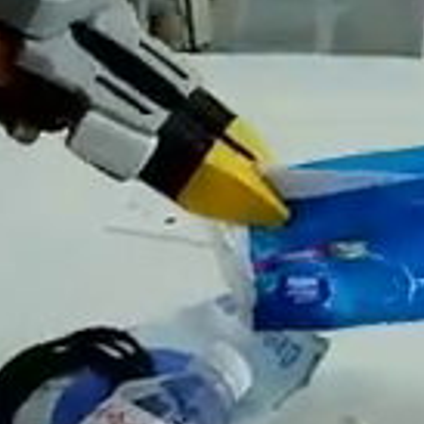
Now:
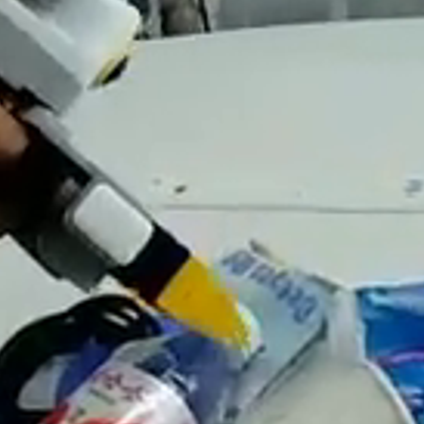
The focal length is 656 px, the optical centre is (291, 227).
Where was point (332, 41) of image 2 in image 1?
[317, 73]
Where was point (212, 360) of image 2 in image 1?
[206, 401]
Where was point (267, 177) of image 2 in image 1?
hidden
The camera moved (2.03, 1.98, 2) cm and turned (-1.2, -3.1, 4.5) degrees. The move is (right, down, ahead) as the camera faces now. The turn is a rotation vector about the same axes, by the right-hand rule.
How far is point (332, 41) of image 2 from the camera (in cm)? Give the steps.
Match in image 1: (317, 73)
Lens distortion: too large to triangulate
Depth by eye ≈ 99.3 cm
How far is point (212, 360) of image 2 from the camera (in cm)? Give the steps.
Match in image 1: (206, 401)
Lens distortion: too large to triangulate
Depth by eye ≈ 31.2 cm
